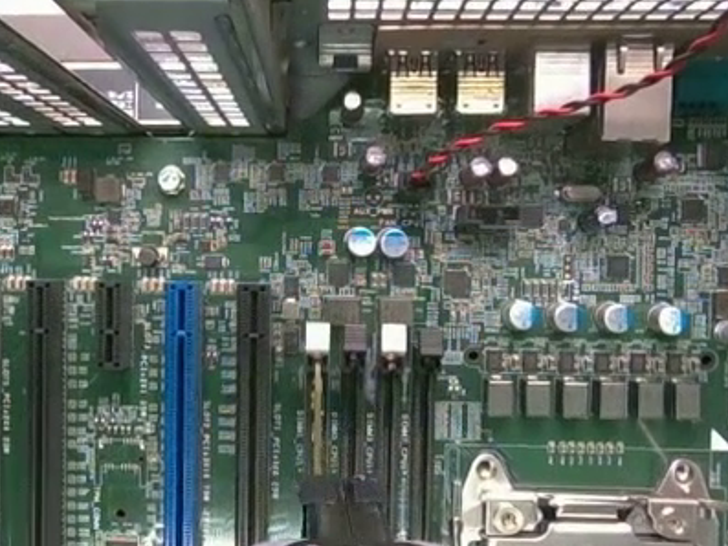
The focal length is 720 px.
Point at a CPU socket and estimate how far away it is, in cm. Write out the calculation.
Location: (587, 506)
Edge pixels: (460, 499), (719, 542)
Size in the image = sqrt((719 - 460)**2 + (542 - 499)**2) = 263 px
True size ~ 7.4 cm
Depth = focal length * true size / size in the image = 720 * 7.4 / 263 = 20.3 cm
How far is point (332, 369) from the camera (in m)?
0.208
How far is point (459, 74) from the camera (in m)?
0.193
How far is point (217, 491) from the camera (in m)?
0.212
